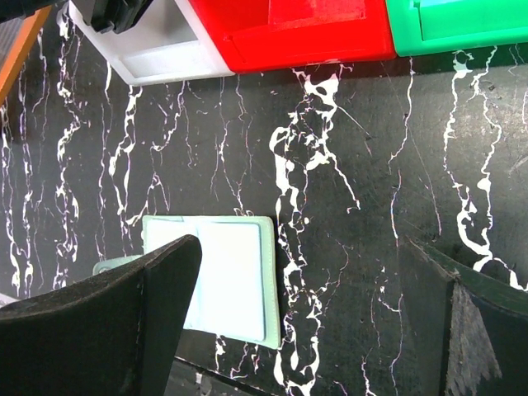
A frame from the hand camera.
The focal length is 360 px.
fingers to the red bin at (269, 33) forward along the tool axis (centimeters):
14
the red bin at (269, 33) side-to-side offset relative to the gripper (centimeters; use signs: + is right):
-2
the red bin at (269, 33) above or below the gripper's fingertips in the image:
above
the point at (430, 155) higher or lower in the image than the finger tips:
higher
